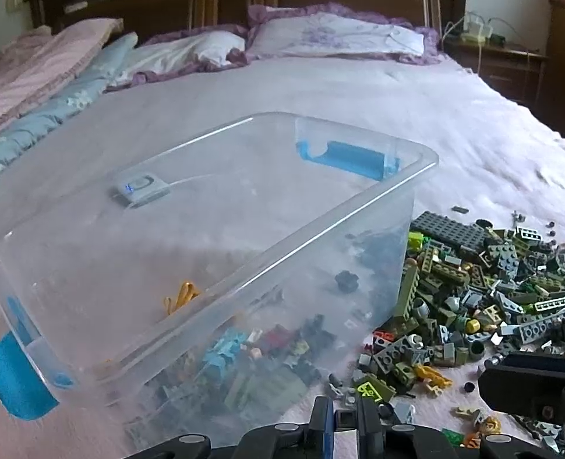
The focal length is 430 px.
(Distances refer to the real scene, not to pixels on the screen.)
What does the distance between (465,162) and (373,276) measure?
0.46 meters

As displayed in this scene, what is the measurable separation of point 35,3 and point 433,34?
6.434 feet

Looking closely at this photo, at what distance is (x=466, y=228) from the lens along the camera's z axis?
0.46 m

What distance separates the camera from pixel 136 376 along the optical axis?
0.16 meters

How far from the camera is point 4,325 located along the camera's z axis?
394 mm

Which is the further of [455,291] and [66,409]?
[455,291]

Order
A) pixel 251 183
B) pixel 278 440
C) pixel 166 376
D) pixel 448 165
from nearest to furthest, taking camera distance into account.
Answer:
pixel 278 440 < pixel 166 376 < pixel 251 183 < pixel 448 165

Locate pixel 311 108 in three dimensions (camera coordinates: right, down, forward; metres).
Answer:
(0.057, -0.266, 0.932)

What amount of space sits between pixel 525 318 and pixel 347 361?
0.546ft

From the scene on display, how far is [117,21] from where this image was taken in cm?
166.6

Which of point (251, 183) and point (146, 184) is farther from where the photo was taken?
point (251, 183)

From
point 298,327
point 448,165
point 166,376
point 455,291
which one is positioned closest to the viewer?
point 166,376

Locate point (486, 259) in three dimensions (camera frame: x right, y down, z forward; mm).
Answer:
(202, 26, 402)

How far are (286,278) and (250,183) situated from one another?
209 millimetres

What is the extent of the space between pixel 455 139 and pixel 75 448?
0.76 meters

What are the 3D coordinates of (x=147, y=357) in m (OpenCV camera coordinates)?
(-0.054, 0.048, 0.161)

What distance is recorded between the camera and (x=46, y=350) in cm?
16.1

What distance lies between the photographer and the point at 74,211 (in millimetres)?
293

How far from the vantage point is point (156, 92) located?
49.86 inches

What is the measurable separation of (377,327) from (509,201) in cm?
32.8

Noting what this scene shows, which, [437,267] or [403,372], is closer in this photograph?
[403,372]

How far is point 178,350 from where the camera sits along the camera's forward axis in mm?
172

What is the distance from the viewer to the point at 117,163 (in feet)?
2.50
